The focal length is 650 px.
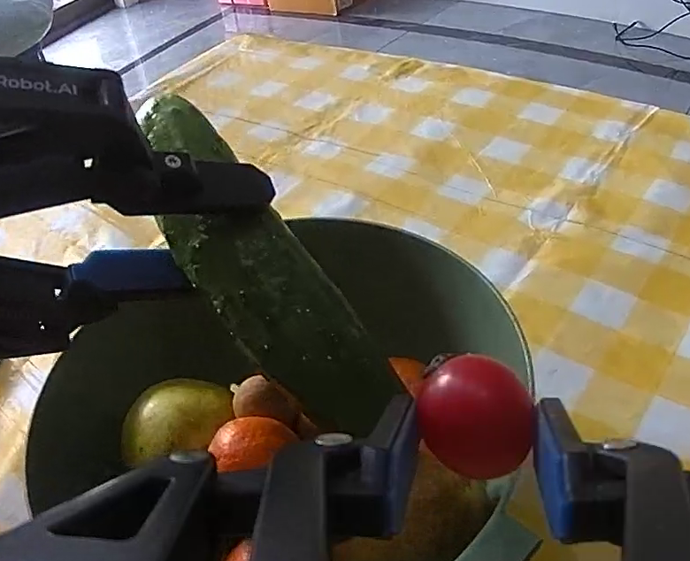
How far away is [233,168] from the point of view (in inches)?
8.06

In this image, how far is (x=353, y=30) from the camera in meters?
1.742

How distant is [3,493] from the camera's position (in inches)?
12.40

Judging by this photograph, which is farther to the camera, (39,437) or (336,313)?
(39,437)

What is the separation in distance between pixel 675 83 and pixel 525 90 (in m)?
0.972

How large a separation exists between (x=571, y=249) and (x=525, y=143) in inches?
4.80

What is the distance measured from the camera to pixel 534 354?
0.319m

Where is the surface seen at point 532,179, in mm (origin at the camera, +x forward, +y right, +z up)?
(427, 124, 68)

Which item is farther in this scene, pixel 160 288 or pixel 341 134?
pixel 341 134

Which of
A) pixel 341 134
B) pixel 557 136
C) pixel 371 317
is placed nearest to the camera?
pixel 371 317

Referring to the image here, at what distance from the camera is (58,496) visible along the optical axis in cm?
23.1

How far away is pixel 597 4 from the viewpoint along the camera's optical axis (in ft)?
4.972

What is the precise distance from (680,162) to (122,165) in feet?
1.236

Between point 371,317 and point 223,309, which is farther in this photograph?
point 371,317

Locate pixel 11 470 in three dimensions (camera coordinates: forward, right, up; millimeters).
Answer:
(327, -190, -104)

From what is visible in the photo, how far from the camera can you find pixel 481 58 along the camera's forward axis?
1.477 meters

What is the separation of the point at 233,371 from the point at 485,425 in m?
0.215

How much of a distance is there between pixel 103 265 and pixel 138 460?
80 mm

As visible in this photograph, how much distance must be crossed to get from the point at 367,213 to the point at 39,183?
0.287 metres

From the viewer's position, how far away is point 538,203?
404mm

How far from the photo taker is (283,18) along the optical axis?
194.7 centimetres

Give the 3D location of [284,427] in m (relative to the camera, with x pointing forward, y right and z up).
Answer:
(0.237, -0.023, -0.053)

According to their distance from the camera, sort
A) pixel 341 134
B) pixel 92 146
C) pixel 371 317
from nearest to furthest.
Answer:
pixel 92 146 < pixel 371 317 < pixel 341 134
